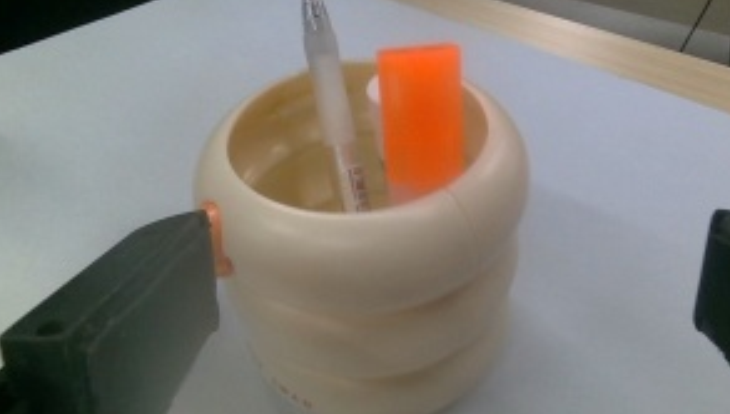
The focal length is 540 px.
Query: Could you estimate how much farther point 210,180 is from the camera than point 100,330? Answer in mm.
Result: 87
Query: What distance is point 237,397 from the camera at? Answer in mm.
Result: 209
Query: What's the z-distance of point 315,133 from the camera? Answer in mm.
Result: 207
